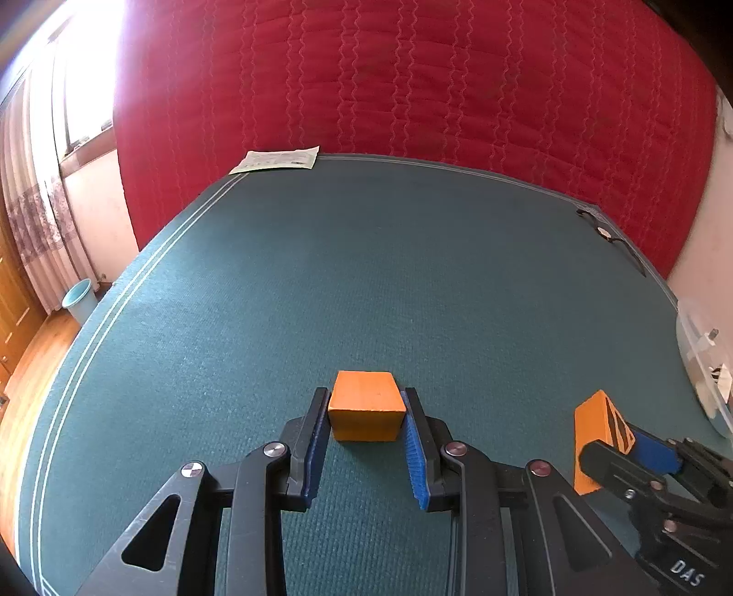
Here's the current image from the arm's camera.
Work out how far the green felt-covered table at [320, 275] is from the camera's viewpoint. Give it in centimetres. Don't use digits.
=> Twenty-two centimetres
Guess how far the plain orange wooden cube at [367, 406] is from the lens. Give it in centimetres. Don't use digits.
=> Eleven centimetres
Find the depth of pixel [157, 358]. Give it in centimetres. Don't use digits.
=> Fifteen centimetres
